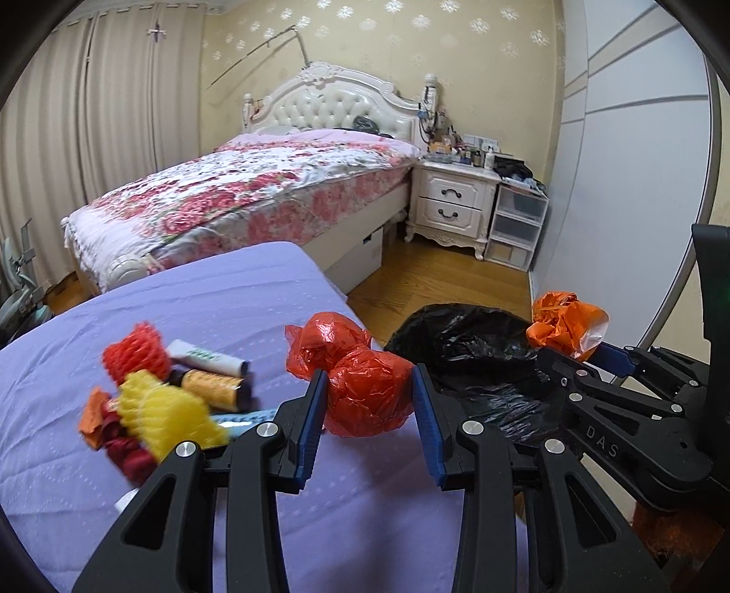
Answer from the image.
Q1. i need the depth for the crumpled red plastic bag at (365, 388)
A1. ~111 millimeters

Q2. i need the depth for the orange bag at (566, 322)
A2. ~159 millimeters

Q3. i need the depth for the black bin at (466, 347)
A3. ~382 millimeters

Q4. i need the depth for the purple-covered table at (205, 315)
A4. ~253 millimeters

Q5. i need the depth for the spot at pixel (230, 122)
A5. ~2314 millimeters

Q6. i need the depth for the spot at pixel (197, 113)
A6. ~2052 millimeters

